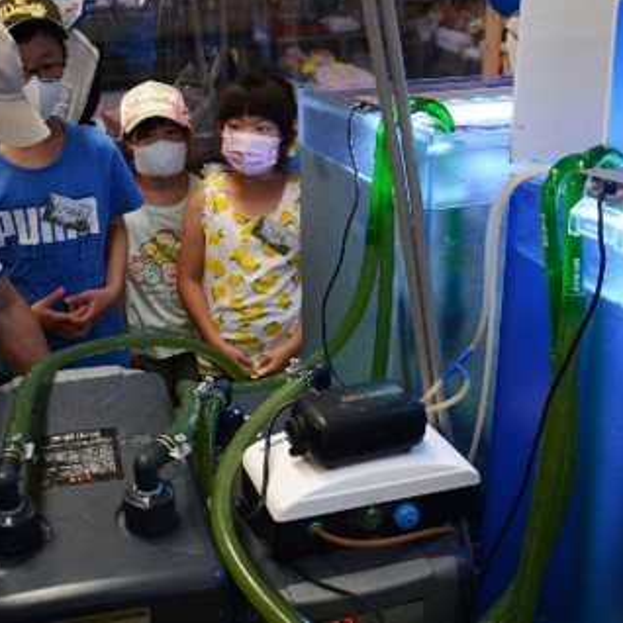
> From the camera's viewpoint, is the child wearing pink cap at (x=159, y=224) closer in than the black cylindrical motor?
no
> From the camera's viewpoint, is the green hose at (x=567, y=388) closer in than the spot at pixel (x=363, y=120)?
yes
> From the camera's viewpoint, is the black cable at (x=551, y=394) closer in than the spot at pixel (x=239, y=306)?
yes
